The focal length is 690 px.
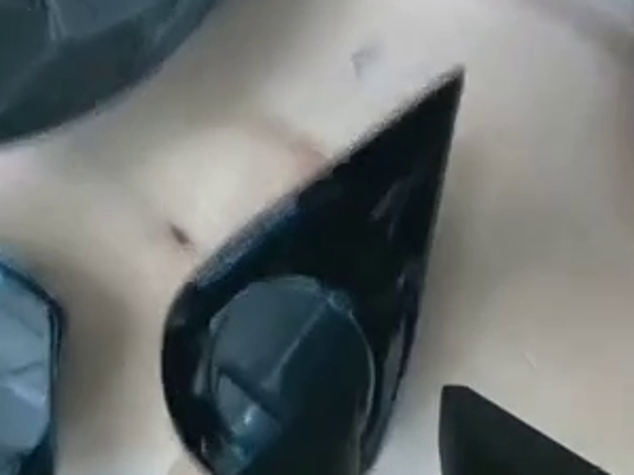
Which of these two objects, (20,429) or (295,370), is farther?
(20,429)

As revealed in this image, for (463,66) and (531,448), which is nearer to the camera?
(531,448)

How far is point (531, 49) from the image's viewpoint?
111 millimetres

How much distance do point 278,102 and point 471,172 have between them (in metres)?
0.04

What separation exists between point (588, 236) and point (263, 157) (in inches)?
2.44

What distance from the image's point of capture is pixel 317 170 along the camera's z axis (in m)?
0.13

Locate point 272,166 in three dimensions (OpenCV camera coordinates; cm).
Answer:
(-0.9, -1.4, 13.6)

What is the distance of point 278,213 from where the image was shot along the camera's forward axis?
0.12m

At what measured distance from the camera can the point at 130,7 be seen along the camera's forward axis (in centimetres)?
12.5

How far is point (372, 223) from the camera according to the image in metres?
0.12

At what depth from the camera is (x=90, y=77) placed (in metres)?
0.13

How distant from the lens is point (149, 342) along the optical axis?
160mm

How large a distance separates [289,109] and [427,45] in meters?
0.03

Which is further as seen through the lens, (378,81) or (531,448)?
(378,81)

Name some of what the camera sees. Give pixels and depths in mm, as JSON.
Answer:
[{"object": "teardrop plate", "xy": [344, 227], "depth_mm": 120}]

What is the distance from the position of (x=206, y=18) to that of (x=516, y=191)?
6.7 cm

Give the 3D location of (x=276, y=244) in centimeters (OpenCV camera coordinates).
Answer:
(-0.7, 0.2, 12.4)

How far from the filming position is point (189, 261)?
0.492 ft
